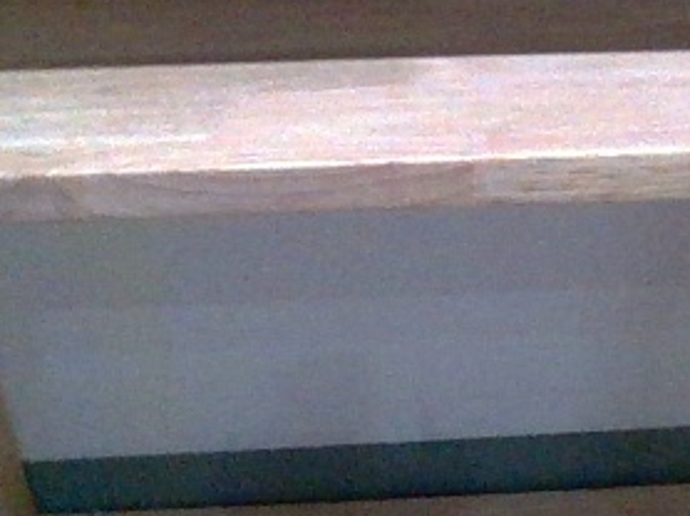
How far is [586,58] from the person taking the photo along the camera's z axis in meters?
0.41

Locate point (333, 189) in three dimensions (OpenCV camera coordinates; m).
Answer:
(-0.003, -0.021, 0.319)

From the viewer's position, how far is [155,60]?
429mm

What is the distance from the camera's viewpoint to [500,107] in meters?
0.35

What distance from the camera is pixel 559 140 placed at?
32.4 centimetres

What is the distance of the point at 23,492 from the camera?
77.3 cm

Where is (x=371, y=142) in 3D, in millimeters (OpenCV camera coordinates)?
(9, -38, 330)

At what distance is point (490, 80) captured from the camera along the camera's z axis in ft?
1.26

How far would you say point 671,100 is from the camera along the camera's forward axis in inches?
14.02

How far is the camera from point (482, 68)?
39.8 centimetres

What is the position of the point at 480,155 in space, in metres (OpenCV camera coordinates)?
(0.044, -0.033, 0.316)

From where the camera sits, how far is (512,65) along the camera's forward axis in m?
0.40

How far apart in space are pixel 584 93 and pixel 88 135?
178mm

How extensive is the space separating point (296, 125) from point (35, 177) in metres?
0.09
